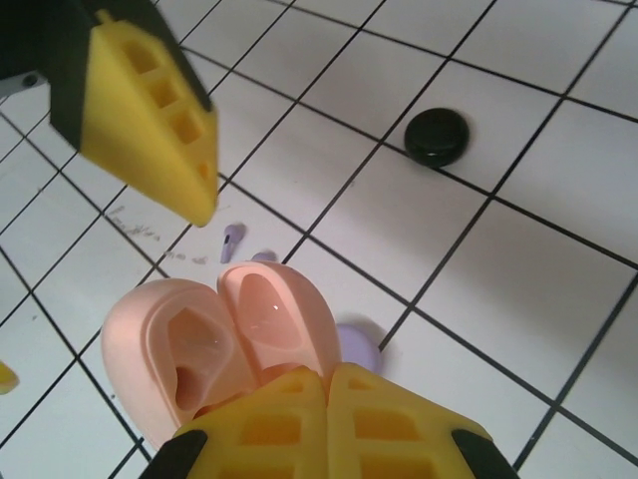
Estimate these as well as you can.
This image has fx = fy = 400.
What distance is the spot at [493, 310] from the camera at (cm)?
Estimated at 25.4 cm.
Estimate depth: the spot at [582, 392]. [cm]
22.4 cm, roughly.
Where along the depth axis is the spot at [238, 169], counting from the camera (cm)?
Roughly 36.4 cm.
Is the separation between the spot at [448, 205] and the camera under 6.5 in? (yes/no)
no
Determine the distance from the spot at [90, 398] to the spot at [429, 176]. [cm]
Around 32.3 cm.
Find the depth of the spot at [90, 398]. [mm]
Its depth is about 315 mm.
